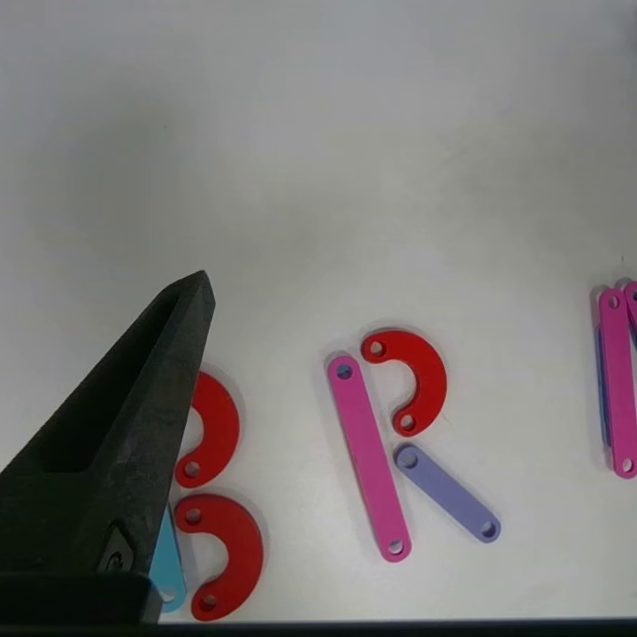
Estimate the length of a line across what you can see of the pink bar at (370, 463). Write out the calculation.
Actual span ~ 13.2 cm
Opposite edges: (339, 357), (399, 560)
Span in the image = sqrt((399 - 339)**2 + (560 - 357)**2) = 212 px
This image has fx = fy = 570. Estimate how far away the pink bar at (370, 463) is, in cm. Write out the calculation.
Distance from the camera = focal length * actual span / span in the image = 570 * 13.2 / 212 = 35.5 cm
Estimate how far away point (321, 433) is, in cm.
35.4
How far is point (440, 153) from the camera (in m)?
0.381
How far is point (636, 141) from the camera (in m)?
0.417
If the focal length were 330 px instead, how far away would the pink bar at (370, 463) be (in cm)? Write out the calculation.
Distance from the camera = focal length * actual span / span in the image = 330 * 13.2 / 212 = 20.5 cm
